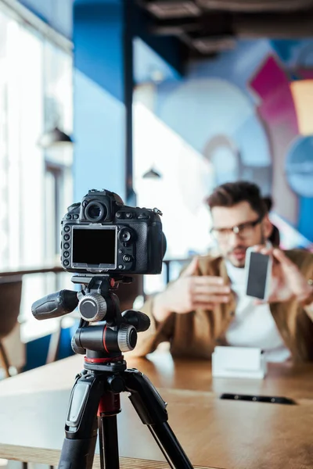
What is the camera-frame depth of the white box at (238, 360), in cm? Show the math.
Edge pixels: (211, 362), (266, 363)
Actual span parallel to the image plane ~ 15.9 cm
Span in the image = sqrt((266 - 211)**2 + (363 - 362)**2) = 55 px
Focal length ~ 600 px
Distance = focal length * actual span / span in the image = 600 * 15.9 / 55 = 173.5 cm
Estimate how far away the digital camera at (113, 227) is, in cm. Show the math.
Edge pixels: (60, 234), (164, 234)
Actual span parallel to the image plane ~ 17.3 cm
Span in the image = 164 - 60 = 104 px
Distance = focal length * actual span / span in the image = 600 * 17.3 / 104 = 99.8 cm
